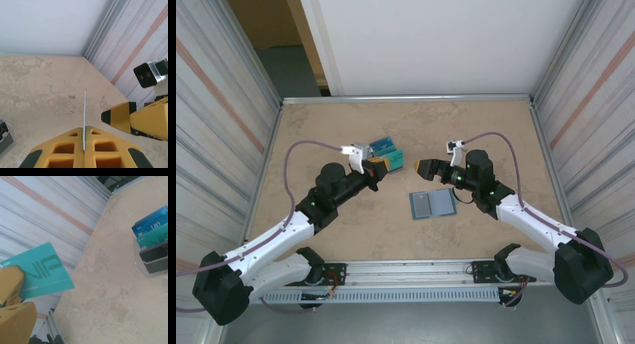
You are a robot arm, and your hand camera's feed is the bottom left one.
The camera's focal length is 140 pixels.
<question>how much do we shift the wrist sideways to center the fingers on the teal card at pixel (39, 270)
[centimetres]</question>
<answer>In the left-right direction, the teal card at pixel (39, 270) is displaced from the claw by 7.1cm left.</answer>
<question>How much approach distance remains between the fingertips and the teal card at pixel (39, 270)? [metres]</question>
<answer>In the pointing direction, the distance still to close between the jaws and the teal card at pixel (39, 270) is 0.055m.</answer>
